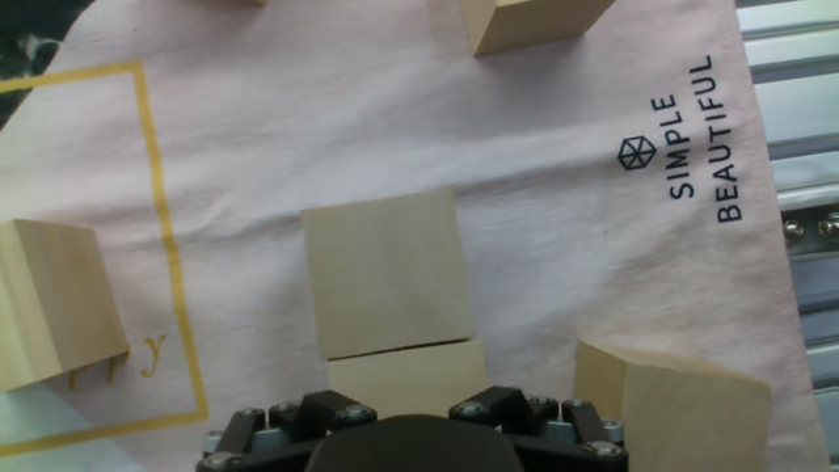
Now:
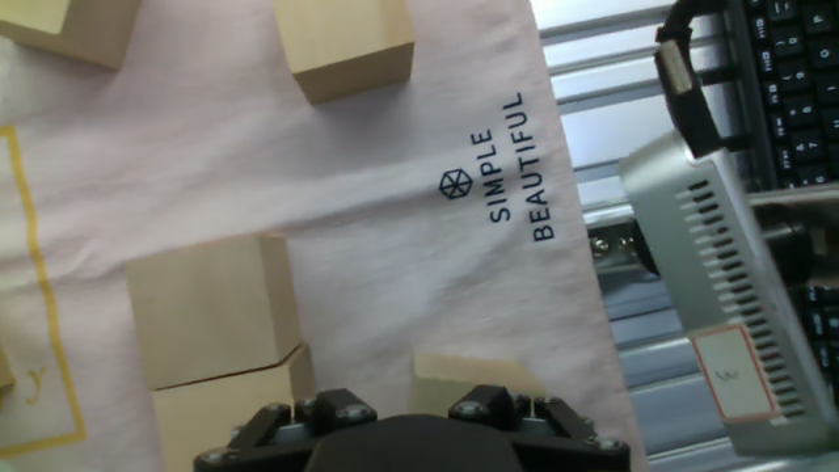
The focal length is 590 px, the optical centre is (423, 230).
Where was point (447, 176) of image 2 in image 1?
[628, 143]
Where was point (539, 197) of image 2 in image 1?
[728, 172]
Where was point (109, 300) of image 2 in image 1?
[243, 263]
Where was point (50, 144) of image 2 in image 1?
[184, 84]
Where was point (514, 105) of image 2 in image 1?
[702, 69]
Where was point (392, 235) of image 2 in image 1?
[560, 207]
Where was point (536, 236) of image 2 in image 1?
[721, 217]
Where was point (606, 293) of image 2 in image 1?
[797, 282]
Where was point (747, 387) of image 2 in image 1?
out of view
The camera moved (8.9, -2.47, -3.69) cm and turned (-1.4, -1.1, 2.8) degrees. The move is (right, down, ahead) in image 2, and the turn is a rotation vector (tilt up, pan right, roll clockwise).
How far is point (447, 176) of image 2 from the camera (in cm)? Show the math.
Same point in image 1: (628, 143)
Lens distortion: small
Without the rotation = (628, 143) rotated by (1.4, 1.1, -2.8) degrees = (637, 117)
Shift in x = 637 - 447 = 190 px
Pixels from centre = 637 - 423 = 214 px
Depth = (focal length · move right - pixels from centre · move ahead) / shift = (590 · 8.9 - 214 · (-3.69)) / 190 = (5251 - (-789.66)) / 190 = 6040.66 / 190 = 31.8 cm
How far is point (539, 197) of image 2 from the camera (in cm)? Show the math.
Same point in image 1: (728, 172)
Lens distortion: small
Without the rotation = (728, 172) rotated by (1.4, 1.1, -2.8) degrees = (740, 141)
Shift in x = 740 - 539 = 201 px
Pixels from centre = 740 - 423 = 317 px
Depth = (focal length · move right - pixels from centre · move ahead) / shift = (590 · 8.9 - 317 · (-3.69)) / 201 = (5251 - (-1169.73)) / 201 = 6420.73 / 201 = 31.9 cm
